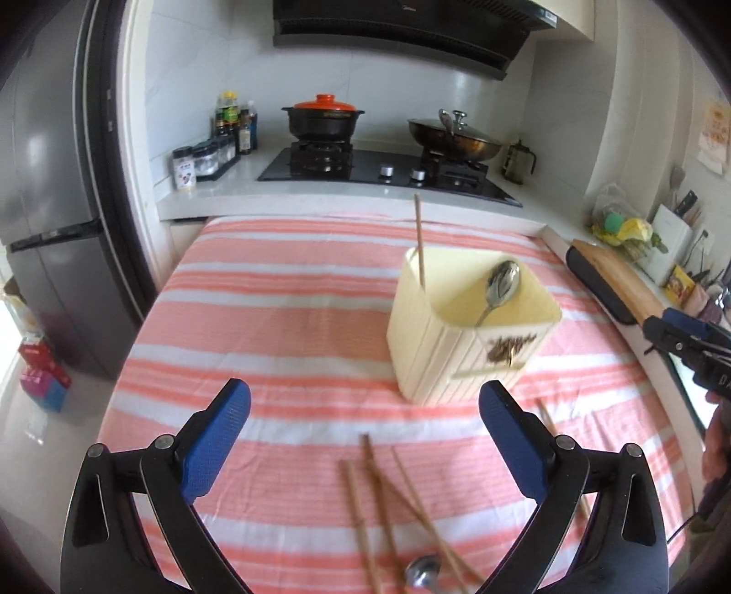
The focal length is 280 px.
Q: Give me the range from the camera to the point at (415, 103). Answer in a sentence.
A: The camera is 90.8 centimetres from the point at (415, 103).
Q: Give me the range from the camera to the point at (437, 494). Answer in a sentence.
A: The camera is 21.8 centimetres from the point at (437, 494).
Q: Give me the range from the camera to the point at (268, 158). Answer in a sentence.
A: The camera is 81.3 centimetres from the point at (268, 158).
Q: Give me the range from the camera to the point at (514, 409). Answer in a sentence.
A: The camera is 8.2 centimetres from the point at (514, 409).
Q: Give me the range from the camera to the point at (265, 428). Answer in a sentence.
A: The camera is 25.3 centimetres from the point at (265, 428).
